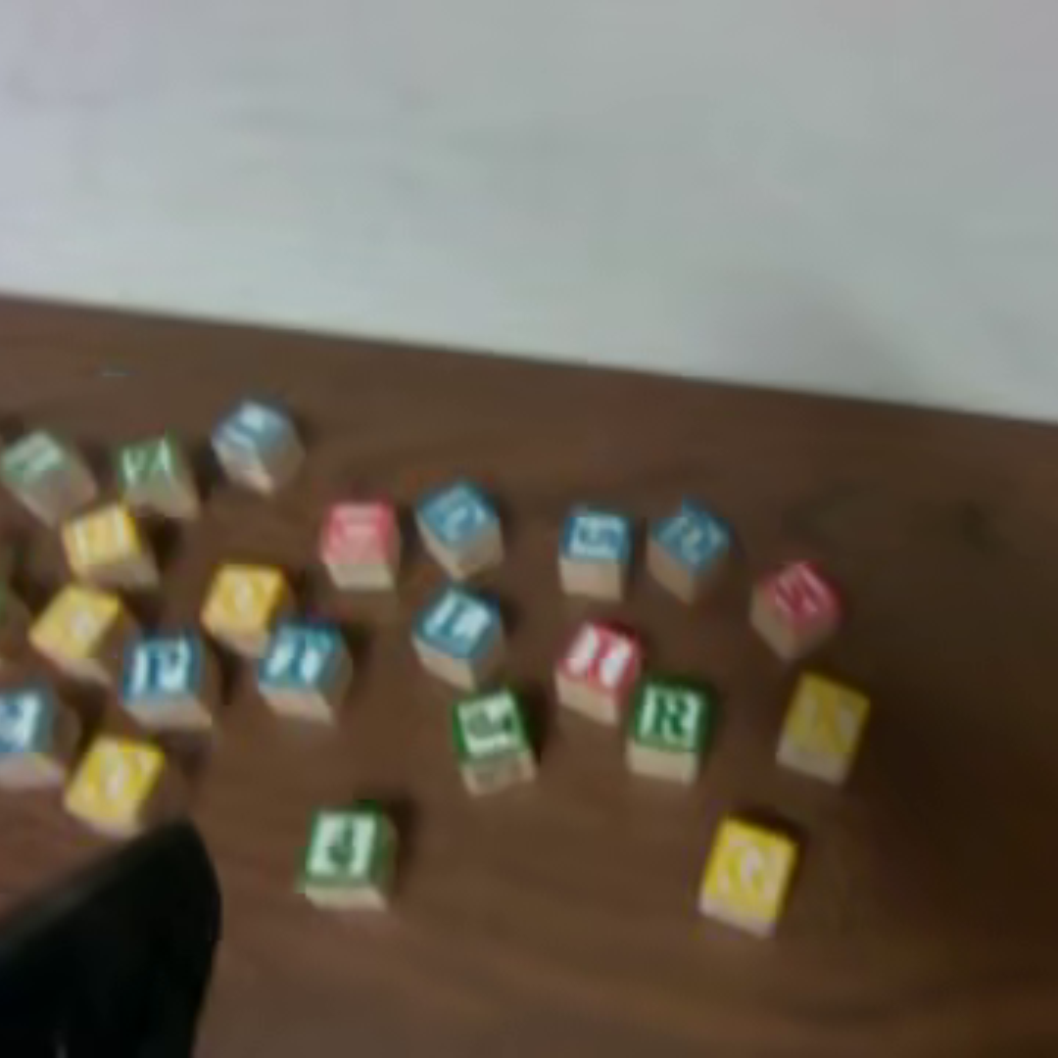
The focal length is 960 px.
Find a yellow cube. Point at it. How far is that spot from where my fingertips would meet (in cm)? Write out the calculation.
Where the fingertips would meet: at (670, 875), depth ≈ 9.5 cm
Yellow cube: at (756, 853), depth ≈ 37.8 cm
Ahead = object depth − fingertip depth = 37.8 − 9.5 = 28.3 cm
Right of the fingertips ≈ 3.4 cm
Down from the fingertips ≈ 9.6 cm
Distance = √(ahead² + right² + down²) = √(28.3² + 3.4² + 9.6²) = 30.1 cm
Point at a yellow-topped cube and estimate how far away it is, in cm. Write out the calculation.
Position in the image: (110, 559)
Opposite edges: (95, 514), (118, 583)
Apparent size = √((118 − 95)² + (583 − 514)²) = 73 px
Physical size ≈ 3.6 cm
Depth = focal length × physical size ÷ apparent size = 960 × 3.6 ÷ 73 = 47.3 cm
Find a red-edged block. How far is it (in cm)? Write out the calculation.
Position in the image: (601, 665)
Opposite edges: (581, 709), (616, 631)
Apparent size = √((616 − 581)² + (709 − 631)²) = 85 px
Physical size ≈ 3.8 cm
Depth = focal length × physical size ÷ apparent size = 960 × 3.8 ÷ 85 = 42.9 cm
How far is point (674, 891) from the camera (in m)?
0.398
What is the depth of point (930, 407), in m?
0.566
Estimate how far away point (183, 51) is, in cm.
45.0
